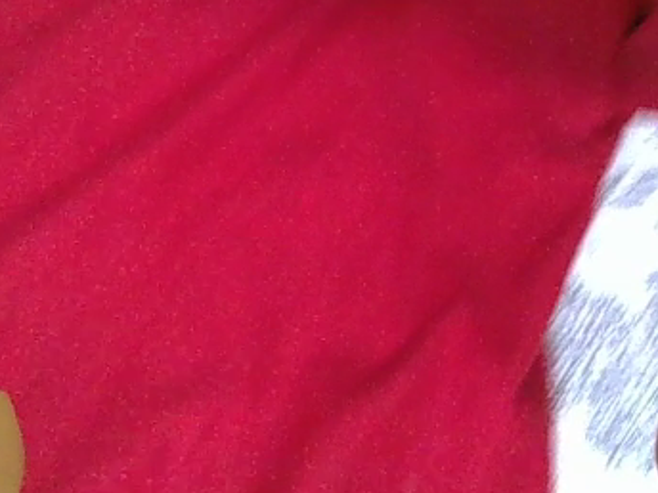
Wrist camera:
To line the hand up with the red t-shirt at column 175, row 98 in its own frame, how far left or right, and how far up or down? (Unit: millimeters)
64 millimetres to the left, 44 millimetres down.
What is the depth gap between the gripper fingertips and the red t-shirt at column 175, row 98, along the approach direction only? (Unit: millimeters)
Approx. 217 millimetres.
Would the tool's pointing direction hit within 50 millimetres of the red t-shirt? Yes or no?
no
